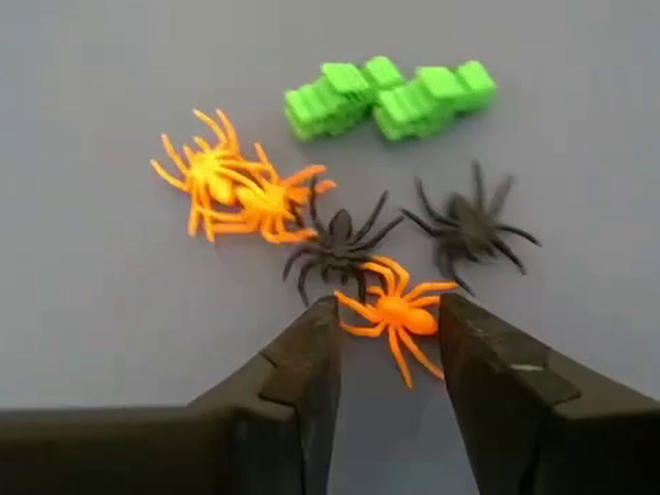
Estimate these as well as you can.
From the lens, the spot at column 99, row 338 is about 11.6 centimetres away.
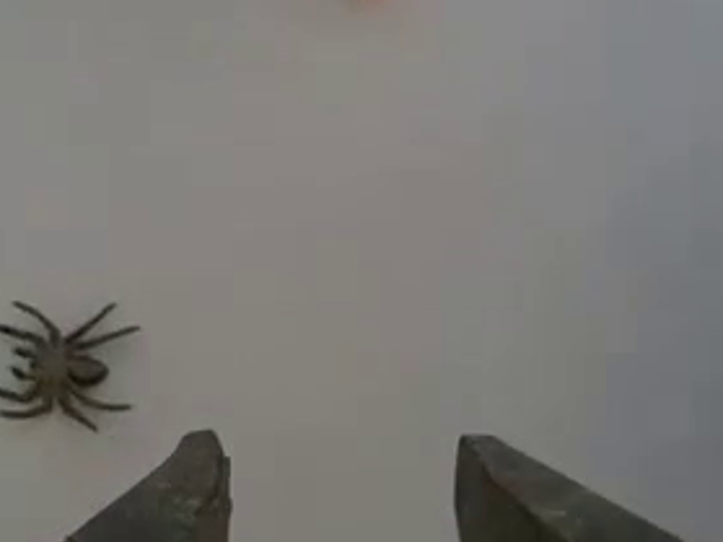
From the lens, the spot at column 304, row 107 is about 22.0 centimetres away.
